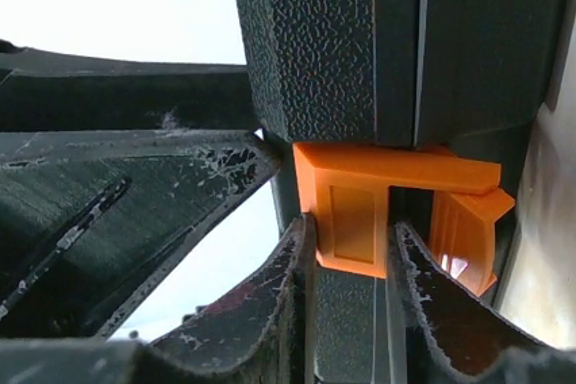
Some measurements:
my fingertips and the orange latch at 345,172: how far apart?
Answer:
2.6cm
